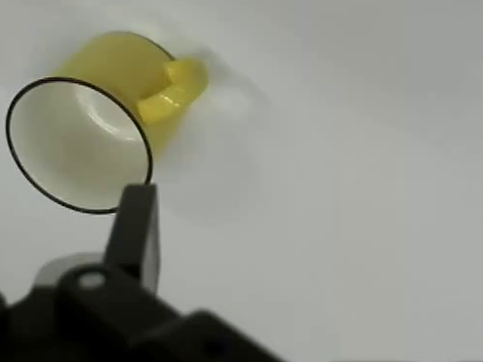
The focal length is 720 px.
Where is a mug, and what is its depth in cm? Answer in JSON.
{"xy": [93, 119], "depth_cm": 50.6}
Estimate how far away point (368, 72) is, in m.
0.448
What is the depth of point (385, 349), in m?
0.560
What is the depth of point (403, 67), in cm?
43.9
